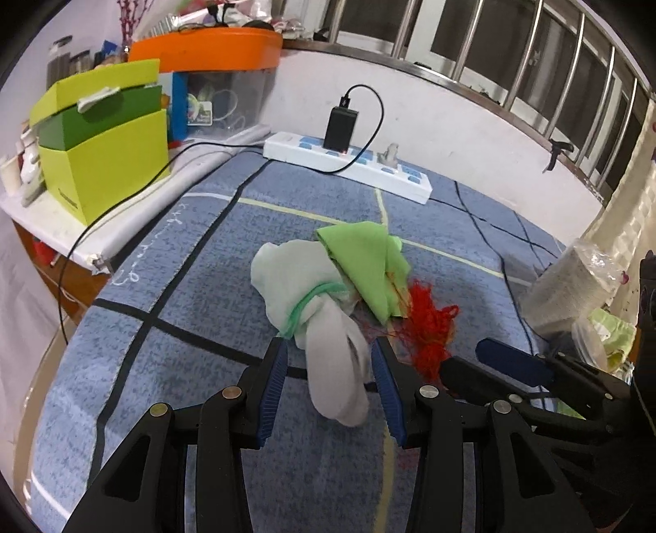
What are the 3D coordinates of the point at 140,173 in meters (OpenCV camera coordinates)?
(-0.225, -0.126, 0.222)

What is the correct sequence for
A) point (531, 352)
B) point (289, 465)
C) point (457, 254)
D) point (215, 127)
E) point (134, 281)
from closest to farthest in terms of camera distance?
point (289, 465), point (134, 281), point (531, 352), point (457, 254), point (215, 127)

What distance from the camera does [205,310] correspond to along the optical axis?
154 millimetres

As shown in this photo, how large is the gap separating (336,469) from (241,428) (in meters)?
0.08

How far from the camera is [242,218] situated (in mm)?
228

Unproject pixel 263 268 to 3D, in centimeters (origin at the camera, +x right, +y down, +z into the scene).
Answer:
(-4.2, -0.7, 16.2)

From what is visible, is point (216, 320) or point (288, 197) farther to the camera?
point (288, 197)

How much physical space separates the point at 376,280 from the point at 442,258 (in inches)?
4.38

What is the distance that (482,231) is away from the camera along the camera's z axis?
0.34m

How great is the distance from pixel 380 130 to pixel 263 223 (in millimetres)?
415

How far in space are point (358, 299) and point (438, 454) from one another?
140mm

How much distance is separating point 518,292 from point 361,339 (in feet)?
0.82

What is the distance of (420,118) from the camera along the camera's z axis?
0.44 meters

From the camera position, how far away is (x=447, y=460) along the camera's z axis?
0.154 ft

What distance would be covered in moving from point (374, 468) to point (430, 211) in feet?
1.07

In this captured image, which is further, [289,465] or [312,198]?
[312,198]

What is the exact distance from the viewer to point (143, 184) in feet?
0.76

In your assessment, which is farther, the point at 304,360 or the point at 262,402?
the point at 304,360

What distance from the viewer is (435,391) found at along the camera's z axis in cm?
7.6

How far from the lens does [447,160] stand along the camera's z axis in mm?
493

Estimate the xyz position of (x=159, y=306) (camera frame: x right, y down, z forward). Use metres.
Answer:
(-0.113, 0.019, 0.143)

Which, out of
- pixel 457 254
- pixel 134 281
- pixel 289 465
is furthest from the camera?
pixel 457 254

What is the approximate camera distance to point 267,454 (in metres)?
0.11
